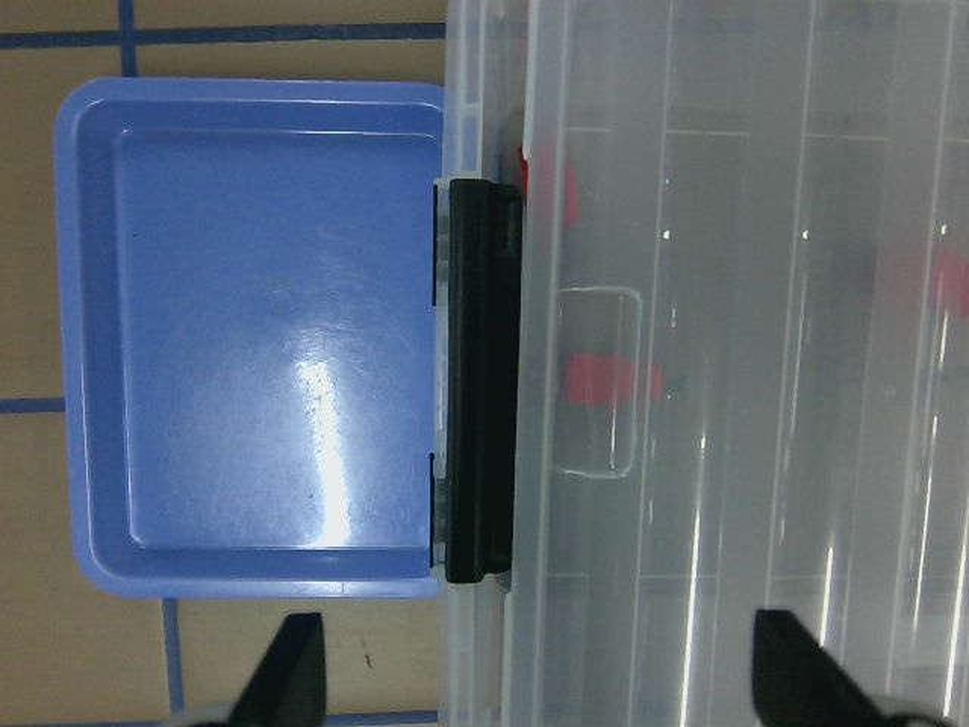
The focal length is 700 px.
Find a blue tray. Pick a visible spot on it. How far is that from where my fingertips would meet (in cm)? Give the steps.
Where the fingertips would meet: at (542, 618), depth ≈ 16.0 cm
Blue tray: at (244, 220), depth ≈ 46.5 cm
Ahead = object depth − fingertip depth = 46.5 − 16.0 = 30.5 cm
Right of the fingertips ≈ -17.6 cm
Down from the fingertips ≈ -15.3 cm
Total distance = √(ahead² + right² + down²) = √(30.5² + (-17.6)² + (-15.3)²) = 38.4 cm
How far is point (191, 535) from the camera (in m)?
0.48
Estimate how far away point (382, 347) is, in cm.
47.6
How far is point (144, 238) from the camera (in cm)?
46.4
